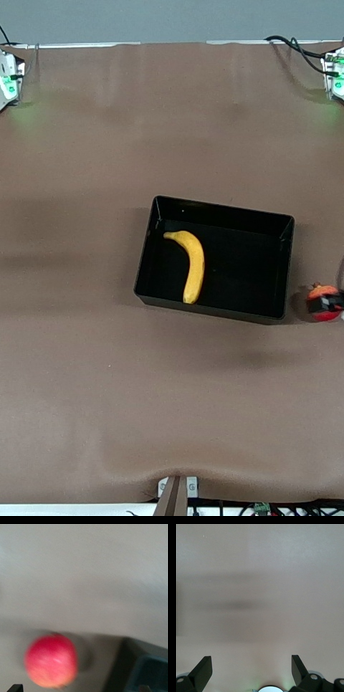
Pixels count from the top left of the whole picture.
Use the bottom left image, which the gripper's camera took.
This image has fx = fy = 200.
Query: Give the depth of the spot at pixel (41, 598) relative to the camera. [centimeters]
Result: Roughly 31.2 cm
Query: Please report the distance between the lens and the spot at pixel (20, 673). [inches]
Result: Roughly 13.1 in
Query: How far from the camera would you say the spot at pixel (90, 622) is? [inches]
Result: Roughly 12.7 in
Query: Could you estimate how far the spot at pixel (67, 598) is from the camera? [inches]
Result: Roughly 12.4 in
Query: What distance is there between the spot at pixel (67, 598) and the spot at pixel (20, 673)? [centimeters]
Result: Roughly 15.4 cm
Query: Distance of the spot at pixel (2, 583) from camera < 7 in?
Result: No
